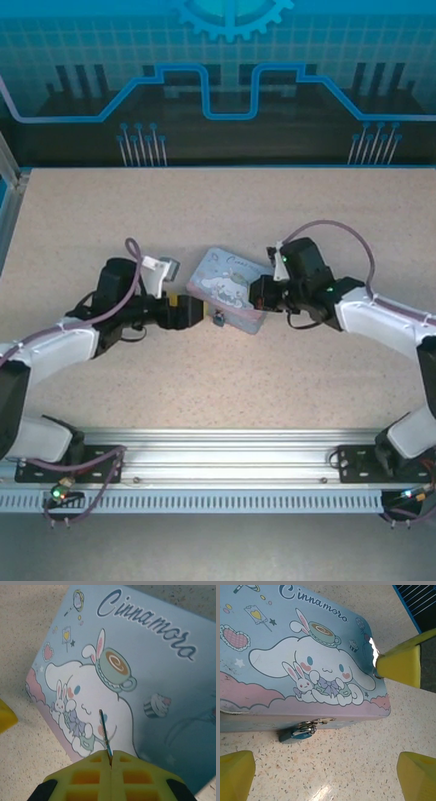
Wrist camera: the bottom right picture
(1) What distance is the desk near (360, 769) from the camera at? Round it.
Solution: Approximately 24 centimeters
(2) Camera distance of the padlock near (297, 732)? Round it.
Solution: Approximately 17 centimeters
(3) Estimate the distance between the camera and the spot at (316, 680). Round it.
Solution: Approximately 15 centimeters
